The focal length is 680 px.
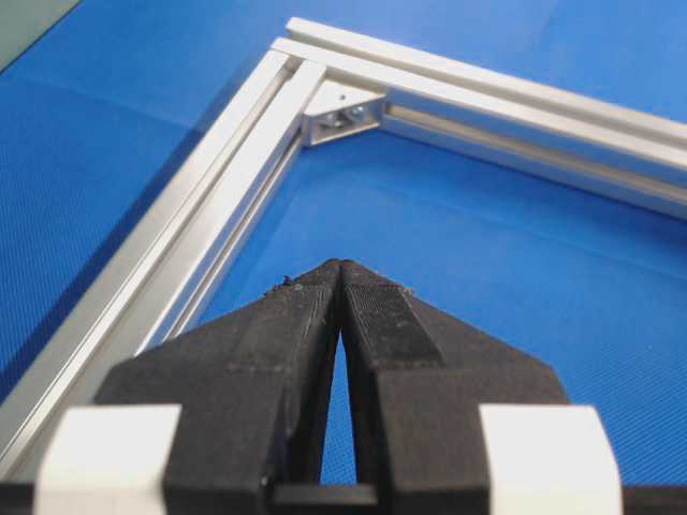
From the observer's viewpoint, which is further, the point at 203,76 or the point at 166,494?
the point at 203,76

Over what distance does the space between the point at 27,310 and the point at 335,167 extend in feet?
0.452

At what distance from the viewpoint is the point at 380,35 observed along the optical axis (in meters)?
0.366

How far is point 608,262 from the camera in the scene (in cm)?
28.1

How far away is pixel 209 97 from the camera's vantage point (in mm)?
325

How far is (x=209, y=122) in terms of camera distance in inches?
12.36

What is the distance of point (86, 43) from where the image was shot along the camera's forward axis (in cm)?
34.4

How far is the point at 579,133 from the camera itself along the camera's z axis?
0.954 feet

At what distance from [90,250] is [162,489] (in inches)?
8.63

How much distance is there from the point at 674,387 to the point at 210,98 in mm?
233

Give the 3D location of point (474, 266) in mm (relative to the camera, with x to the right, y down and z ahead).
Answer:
(58, 5, 274)

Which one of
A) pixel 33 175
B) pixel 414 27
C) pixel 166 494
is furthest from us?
pixel 414 27

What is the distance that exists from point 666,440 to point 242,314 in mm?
192

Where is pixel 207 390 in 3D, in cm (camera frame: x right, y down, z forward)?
(-1.3, 1.4, 7.2)

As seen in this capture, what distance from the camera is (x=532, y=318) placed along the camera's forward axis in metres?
0.261

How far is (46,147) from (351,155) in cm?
13.4

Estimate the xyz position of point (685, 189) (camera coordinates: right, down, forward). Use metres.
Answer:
(0.158, -0.028, 0.303)

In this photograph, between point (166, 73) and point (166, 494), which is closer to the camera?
point (166, 494)

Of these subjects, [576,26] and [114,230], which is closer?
[114,230]

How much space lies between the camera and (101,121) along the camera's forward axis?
30.9 centimetres

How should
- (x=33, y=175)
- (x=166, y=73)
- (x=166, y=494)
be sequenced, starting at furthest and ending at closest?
(x=166, y=73) → (x=33, y=175) → (x=166, y=494)

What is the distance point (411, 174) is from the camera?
0.303 meters

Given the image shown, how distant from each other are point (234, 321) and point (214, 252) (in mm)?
147
